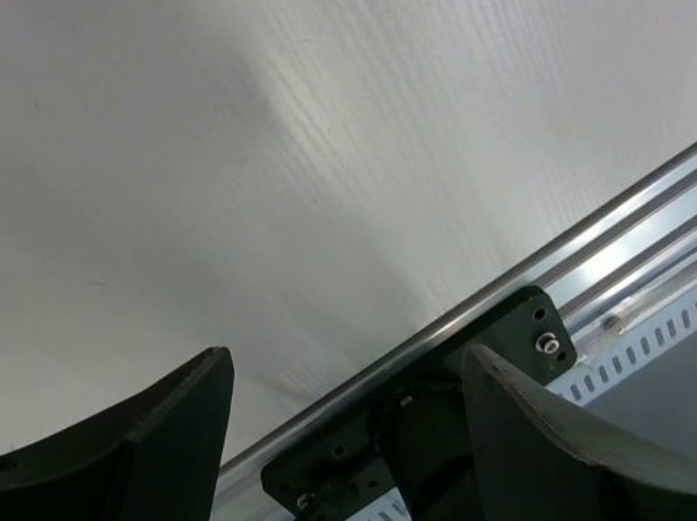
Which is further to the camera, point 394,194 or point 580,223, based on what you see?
point 580,223

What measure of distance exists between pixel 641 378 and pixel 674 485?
377 millimetres

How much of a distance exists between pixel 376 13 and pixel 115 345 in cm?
19.0

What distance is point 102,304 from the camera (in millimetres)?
257

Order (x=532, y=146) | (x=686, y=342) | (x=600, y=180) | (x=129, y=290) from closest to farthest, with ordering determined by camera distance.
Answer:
(x=129, y=290) → (x=532, y=146) → (x=600, y=180) → (x=686, y=342)

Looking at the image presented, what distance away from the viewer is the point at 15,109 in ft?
0.700

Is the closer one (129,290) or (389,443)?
(129,290)

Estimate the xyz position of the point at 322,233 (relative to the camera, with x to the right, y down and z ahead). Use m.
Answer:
(-0.013, -0.013, 0.273)

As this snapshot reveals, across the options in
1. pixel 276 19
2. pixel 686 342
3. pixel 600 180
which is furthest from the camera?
pixel 686 342

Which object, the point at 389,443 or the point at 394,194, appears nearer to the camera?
the point at 394,194

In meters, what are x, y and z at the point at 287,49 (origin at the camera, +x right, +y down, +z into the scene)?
(-0.025, -0.085, 0.232)

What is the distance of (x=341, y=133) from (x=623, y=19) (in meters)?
0.143

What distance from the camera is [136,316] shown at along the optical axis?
0.867ft

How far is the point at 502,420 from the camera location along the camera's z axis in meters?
0.109

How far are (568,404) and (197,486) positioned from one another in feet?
0.246

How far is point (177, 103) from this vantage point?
229mm

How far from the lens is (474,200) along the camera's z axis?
0.945 ft

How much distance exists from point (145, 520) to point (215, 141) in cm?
18.0

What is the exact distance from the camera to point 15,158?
221 mm

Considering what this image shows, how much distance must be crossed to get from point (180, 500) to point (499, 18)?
0.760 ft

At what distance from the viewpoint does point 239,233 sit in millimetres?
261

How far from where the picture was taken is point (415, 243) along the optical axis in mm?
290

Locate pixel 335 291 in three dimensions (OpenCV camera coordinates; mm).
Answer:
(-7, 16, 289)
